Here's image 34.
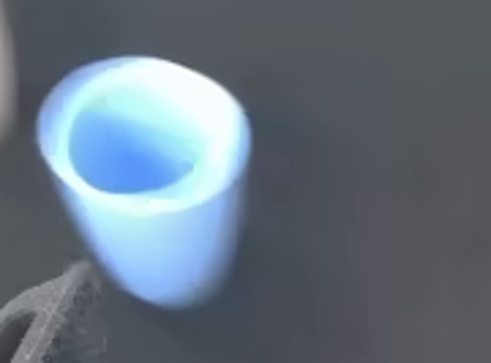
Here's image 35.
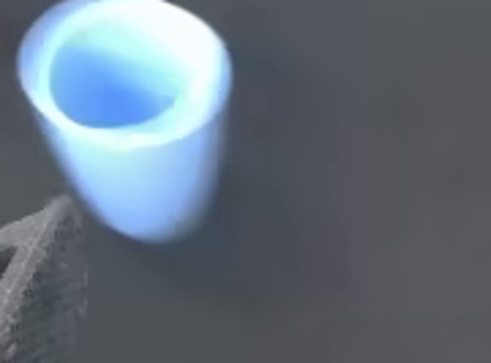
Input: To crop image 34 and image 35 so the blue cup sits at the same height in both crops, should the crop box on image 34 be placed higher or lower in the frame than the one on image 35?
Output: lower
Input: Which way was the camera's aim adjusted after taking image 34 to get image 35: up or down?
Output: down
